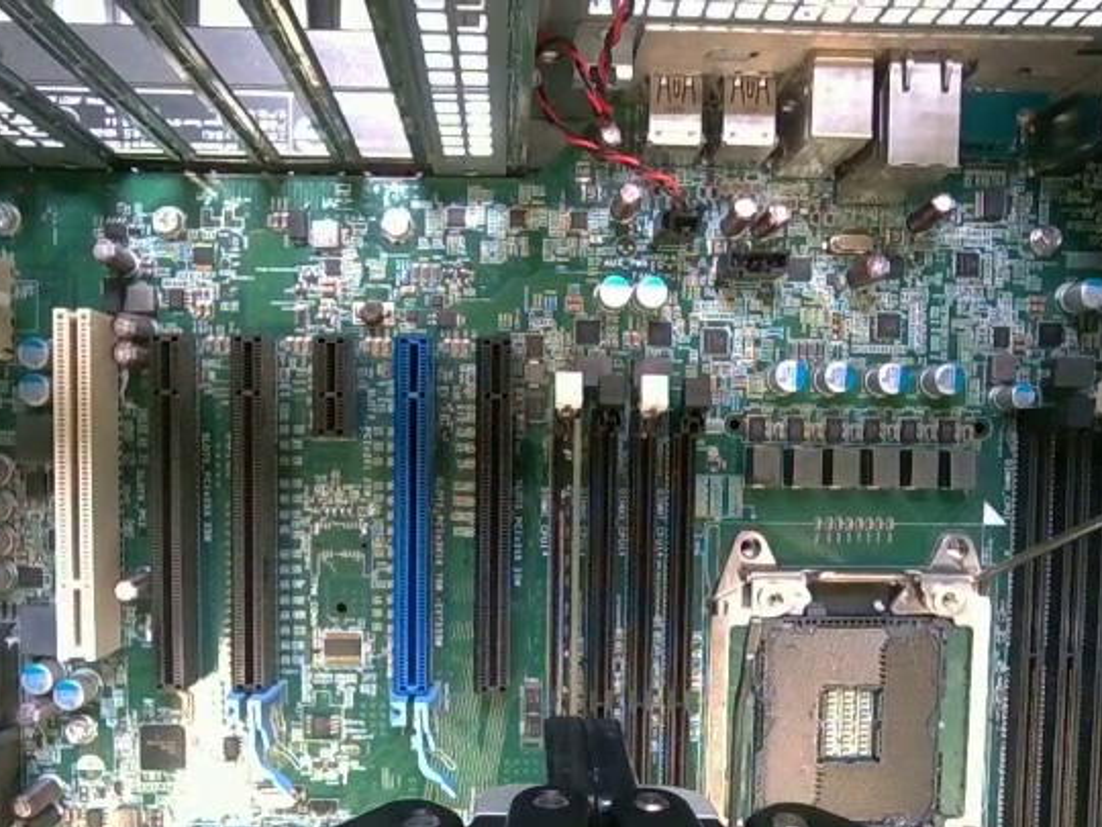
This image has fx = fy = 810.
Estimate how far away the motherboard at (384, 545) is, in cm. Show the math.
Actual size ≈ 26.7 cm
Endpoints: (2, 558), (1019, 526)
Size in the image = √((1019 - 2)² + (558 - 526)²) = 1018 px
Depth = focal length · actual size / size in the image = 810 · 26.7 / 1018 = 21.2 cm
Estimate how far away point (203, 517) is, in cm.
20.8
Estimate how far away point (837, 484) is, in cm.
20.6
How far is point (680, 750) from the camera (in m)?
0.21
